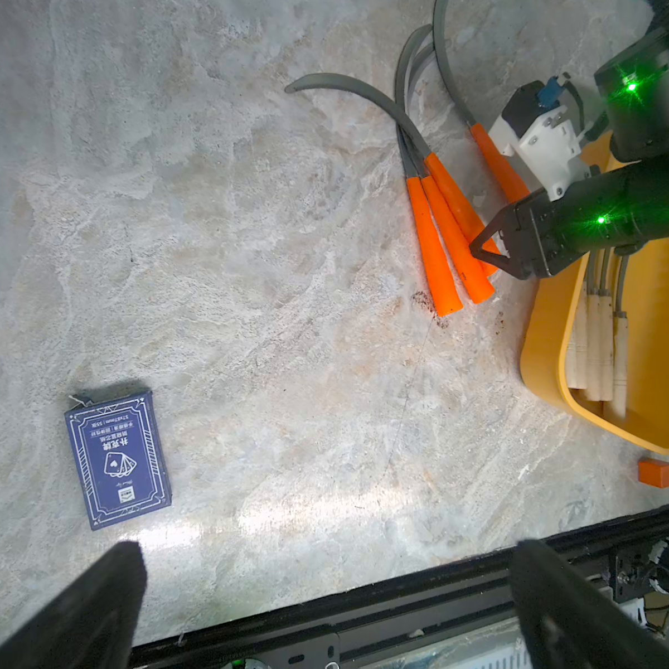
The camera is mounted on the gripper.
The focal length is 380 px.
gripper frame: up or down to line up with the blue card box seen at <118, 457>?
Down.

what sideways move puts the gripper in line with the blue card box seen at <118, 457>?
16.6 centimetres to the left.

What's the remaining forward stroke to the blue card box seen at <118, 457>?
About 16.6 centimetres.

